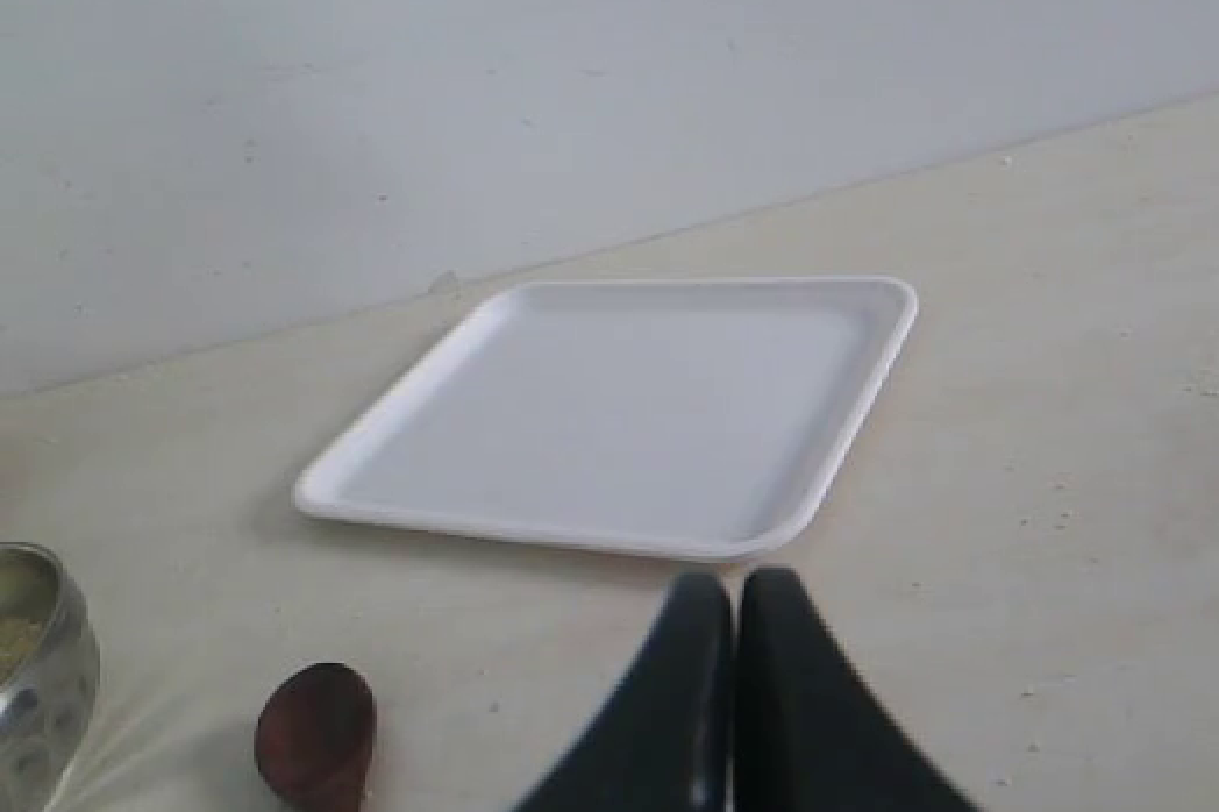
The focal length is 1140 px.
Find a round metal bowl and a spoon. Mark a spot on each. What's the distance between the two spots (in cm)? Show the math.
Round metal bowl: pixel (50, 692), depth ≈ 39.5 cm
Spoon: pixel (317, 722), depth ≈ 39.3 cm
Difference across the image ≈ 9.2 cm
Depth difference = 39.5 - 39.3 = 0.2 cm
Total distance = √(difference across the image² + depth difference²) = √(9.2² + 0.2²) = 9.2 cm
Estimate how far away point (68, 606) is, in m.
0.413
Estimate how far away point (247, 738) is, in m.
0.414
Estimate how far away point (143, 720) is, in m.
0.437
